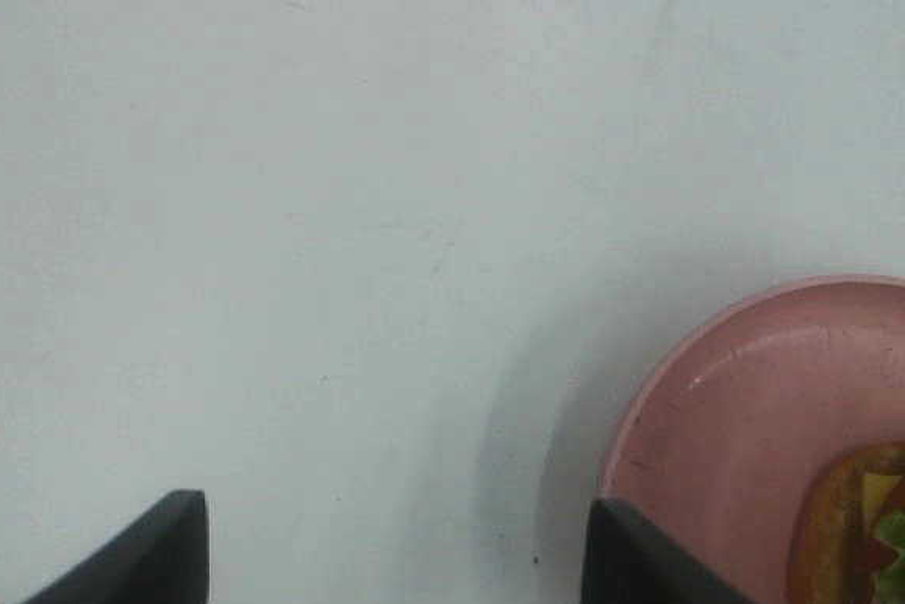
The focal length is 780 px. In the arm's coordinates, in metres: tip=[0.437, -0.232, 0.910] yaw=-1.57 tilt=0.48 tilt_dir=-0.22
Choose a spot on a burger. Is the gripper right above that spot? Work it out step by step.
Burger: pixel (860, 553)
Where the gripper would land: (342, 478)
Error right in the image ≈ 0.156 m
Error up in the image ≈ -0.019 m
Image right, in the arm's axes = (cos(yaw), sin(yaw)) = (cos(-1.57), sin(-1.57)) = (0.001, -1.000)
Image up, in the arm's axes = (-sin(yaw), cos(yaw)) = (1.000, 0.001)
Move = error right × image right + error up × image up = 0.156 × (0.001, -1.000) + (-0.019) × (1.000, 0.001) = (-0.019, -0.156) m
Target = tip + move = (0.437, -0.232) + (-0.019, -0.156) = (0.418, -0.388) m
Distance to move = √((-0.019)² + (-0.156)²) = 0.157 m
Lined up (within 0.02 m)? 0.157 ≥ 0.02, so no
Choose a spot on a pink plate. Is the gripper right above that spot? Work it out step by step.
Pink plate: pixel (732, 424)
Where the gripper would land: (342, 478)
Error right in the image ≈ 0.144 m
Error up in the image ≈ 0.020 m
Image right, in the arm's axes = (cos(yaw), sin(yaw)) = (cos(-1.57), sin(-1.57)) = (0.001, -1.000)
Image up, in the arm's axes = (-sin(yaw), cos(yaw)) = (1.000, 0.001)
Move = error right × image right + error up × image up = 0.144 × (0.001, -1.000) + 0.020 × (1.000, 0.001) = (0.020, -0.144) m
Target = tip + move = (0.437, -0.232) + (0.020, -0.144) = (0.457, -0.376) m
Distance to move = √(0.020² + (-0.144)²) = 0.145 m
Lined up (within 0.02 m)? 0.145 ≥ 0.02, so no
